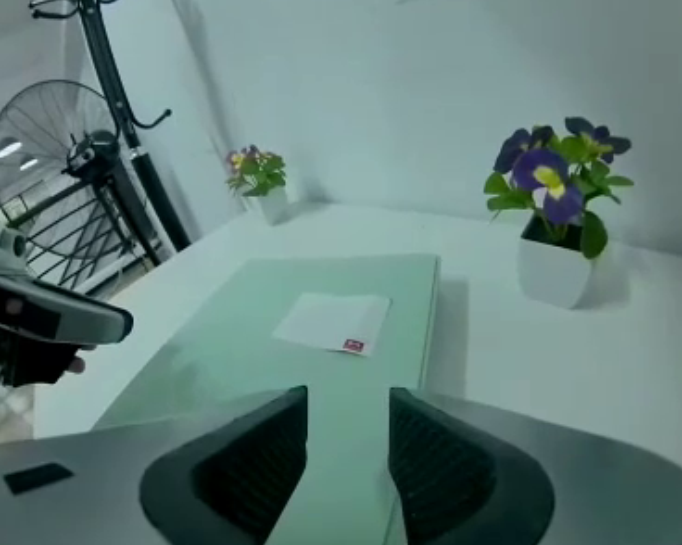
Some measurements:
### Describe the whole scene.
A white table stands against a pale wall, with a flat light green object on it and a white slip of paper with a small red mark lying on top. Two white pots of flowers sit towards the back, the one on the right with purple and yellow blooms. On the left are a large fan, a black stand with hooks, dark railings and part of another device, while the camera's own gripper jaws fill the bottom of the view.

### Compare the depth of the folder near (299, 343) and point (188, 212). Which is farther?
point (188, 212)

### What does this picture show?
A gripper's two dark jaws point towards a white table holding a pale green, flat, folder-like object with a small white piece of paper on it, with two potted flowers nearby.

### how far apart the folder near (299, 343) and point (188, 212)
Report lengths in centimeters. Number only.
121.0

